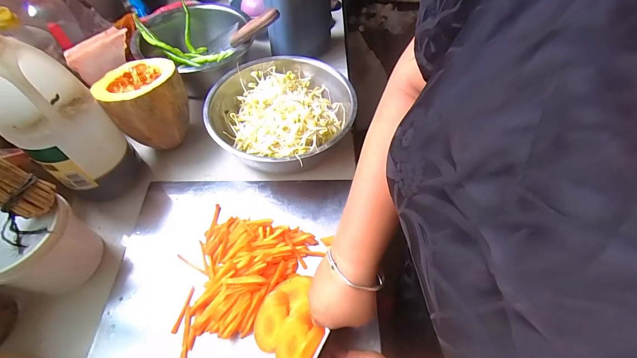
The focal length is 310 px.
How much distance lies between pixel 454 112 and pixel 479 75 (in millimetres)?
25

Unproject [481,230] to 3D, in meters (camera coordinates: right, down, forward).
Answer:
(0.095, 0.030, 0.182)

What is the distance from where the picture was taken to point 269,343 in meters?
0.409

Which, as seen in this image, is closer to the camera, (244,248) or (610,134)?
(610,134)

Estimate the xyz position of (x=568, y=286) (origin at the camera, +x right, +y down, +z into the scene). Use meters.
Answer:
(0.115, 0.049, 0.143)

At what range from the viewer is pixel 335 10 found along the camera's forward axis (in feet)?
2.949

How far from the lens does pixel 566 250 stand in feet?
0.475

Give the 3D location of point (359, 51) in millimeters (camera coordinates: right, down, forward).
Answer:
(161, -495, 1213)

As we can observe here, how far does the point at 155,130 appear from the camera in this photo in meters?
0.524

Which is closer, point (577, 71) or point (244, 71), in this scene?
point (577, 71)

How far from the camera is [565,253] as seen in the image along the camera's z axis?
0.476 feet

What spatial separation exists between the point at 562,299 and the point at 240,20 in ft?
2.415

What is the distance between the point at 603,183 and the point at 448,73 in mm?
107

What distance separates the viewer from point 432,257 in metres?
0.213

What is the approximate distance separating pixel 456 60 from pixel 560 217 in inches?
4.42

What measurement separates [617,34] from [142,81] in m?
0.616

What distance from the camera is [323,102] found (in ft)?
1.933

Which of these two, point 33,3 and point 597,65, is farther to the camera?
point 33,3

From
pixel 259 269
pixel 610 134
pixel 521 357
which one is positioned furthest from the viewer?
pixel 259 269

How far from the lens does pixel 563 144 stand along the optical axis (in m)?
0.145

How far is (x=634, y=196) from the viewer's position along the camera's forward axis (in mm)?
126

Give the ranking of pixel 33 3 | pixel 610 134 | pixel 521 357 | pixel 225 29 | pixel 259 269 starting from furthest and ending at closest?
pixel 225 29
pixel 33 3
pixel 259 269
pixel 521 357
pixel 610 134

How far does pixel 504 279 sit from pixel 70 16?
2.483 ft
